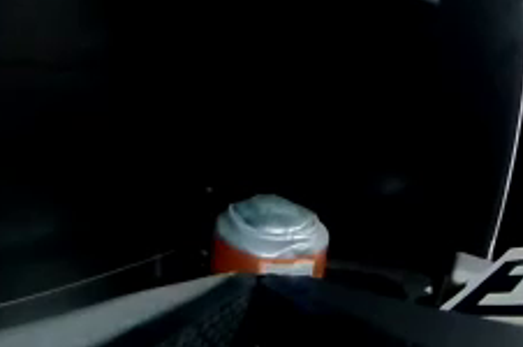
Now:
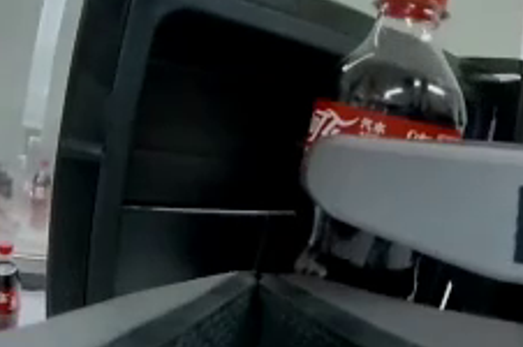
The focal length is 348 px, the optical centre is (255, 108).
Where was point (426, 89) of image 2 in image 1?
moved
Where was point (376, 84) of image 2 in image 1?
moved
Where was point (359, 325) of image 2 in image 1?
on the gripper
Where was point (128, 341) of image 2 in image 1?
on the gripper
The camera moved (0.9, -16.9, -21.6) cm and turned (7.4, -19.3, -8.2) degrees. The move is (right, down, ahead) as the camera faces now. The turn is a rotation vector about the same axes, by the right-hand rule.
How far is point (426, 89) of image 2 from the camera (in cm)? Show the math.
Match in image 1: it moved, so can't triangulate
Depth ≈ 11.7 cm
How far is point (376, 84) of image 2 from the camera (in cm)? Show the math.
Match in image 1: it moved, so can't triangulate
Depth ≈ 12.2 cm
